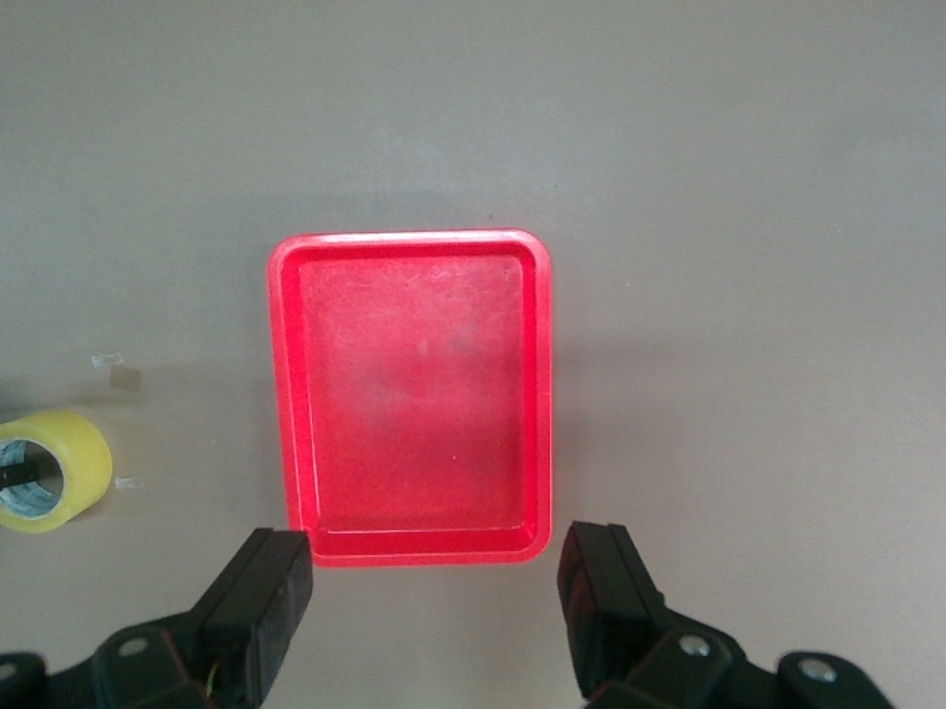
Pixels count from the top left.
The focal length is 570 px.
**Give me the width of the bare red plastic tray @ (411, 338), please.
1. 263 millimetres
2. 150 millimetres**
1. 263 millimetres

